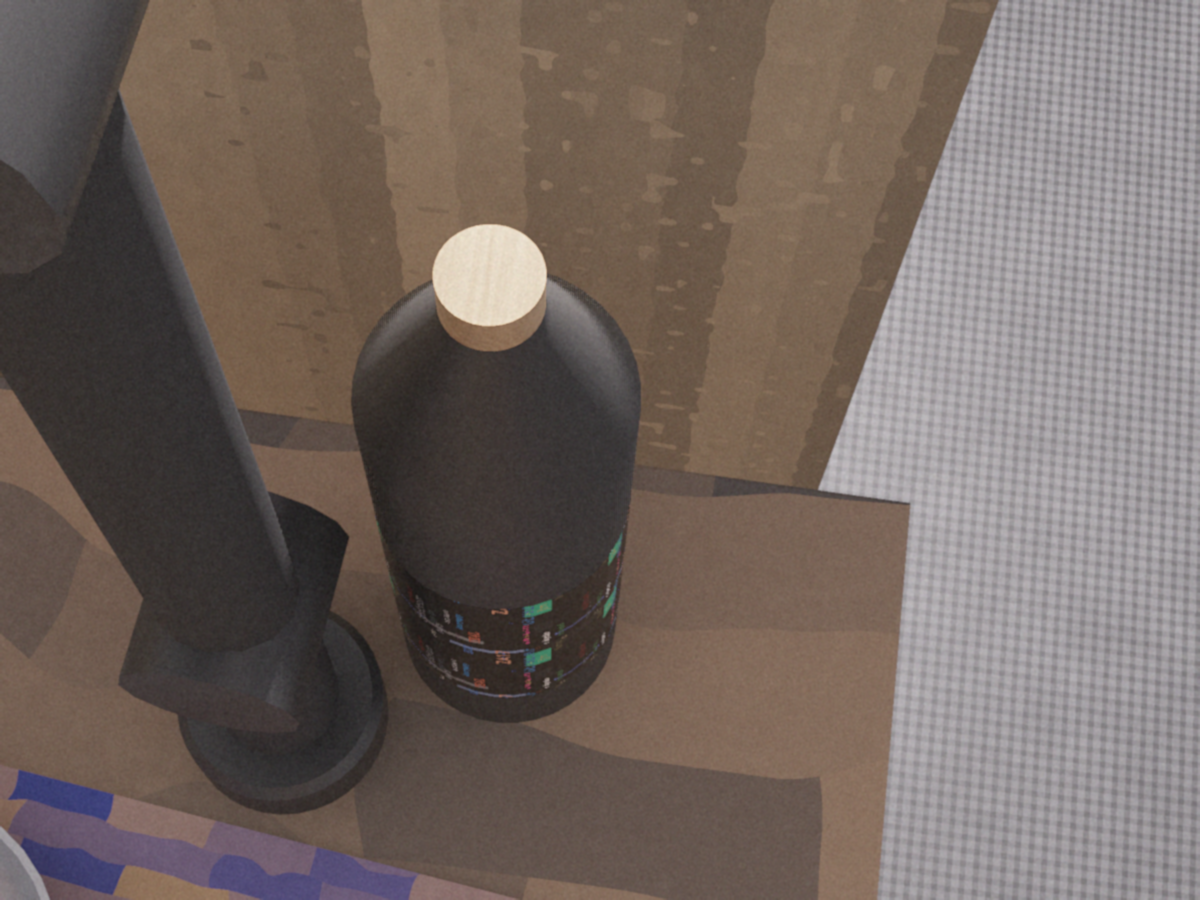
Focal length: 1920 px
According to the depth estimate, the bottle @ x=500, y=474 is 21.7 inches from the camera.
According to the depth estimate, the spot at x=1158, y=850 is 67.1 inches from the camera.
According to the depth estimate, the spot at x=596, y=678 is 31.0 inches from the camera.
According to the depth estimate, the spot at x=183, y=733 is 29.2 inches from the camera.
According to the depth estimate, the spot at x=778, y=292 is 44.1 inches from the camera.
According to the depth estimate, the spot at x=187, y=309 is 16.9 inches from the camera.
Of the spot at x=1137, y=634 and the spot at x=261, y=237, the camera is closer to the spot at x=261, y=237.
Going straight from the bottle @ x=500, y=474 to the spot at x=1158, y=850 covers 51.8 inches.
